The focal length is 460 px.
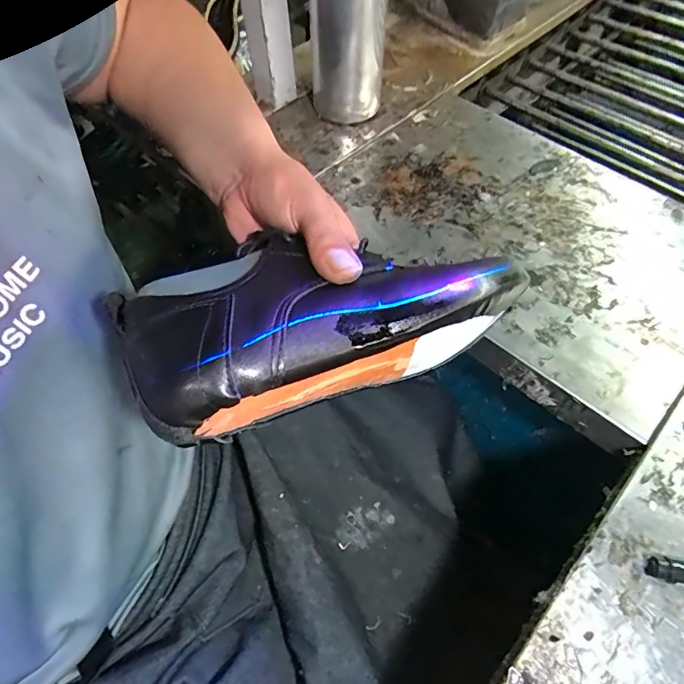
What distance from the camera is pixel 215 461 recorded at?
425mm

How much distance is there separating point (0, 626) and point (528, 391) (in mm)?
416

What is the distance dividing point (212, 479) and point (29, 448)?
19.7cm

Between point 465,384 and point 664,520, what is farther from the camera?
point 465,384

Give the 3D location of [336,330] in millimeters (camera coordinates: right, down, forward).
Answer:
(-3, -5, 223)

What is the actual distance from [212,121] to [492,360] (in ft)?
1.01

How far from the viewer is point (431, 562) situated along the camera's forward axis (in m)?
0.50

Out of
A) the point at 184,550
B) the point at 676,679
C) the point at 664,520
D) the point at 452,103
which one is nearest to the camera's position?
the point at 676,679

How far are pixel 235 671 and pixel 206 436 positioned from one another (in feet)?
0.91

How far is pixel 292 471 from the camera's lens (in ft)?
1.58

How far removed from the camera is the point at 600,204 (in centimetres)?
52.4

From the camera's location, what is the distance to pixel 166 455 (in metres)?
0.36

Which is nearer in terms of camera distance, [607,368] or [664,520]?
[664,520]

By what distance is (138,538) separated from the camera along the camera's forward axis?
331mm

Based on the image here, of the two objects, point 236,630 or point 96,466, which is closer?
point 96,466

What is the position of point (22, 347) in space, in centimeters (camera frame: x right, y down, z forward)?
(-16.7, 0.3, 23.7)

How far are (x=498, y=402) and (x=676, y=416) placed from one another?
18.9 cm

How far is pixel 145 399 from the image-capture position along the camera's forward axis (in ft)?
0.68

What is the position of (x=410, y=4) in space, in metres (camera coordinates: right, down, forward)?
(0.112, -0.552, 0.774)

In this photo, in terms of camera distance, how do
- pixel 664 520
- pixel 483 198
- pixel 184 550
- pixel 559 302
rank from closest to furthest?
pixel 664 520, pixel 184 550, pixel 559 302, pixel 483 198

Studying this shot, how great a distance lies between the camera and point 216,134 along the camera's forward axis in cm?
30.7

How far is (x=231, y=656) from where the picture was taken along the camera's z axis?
0.39 m

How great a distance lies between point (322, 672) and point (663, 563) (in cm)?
26.9
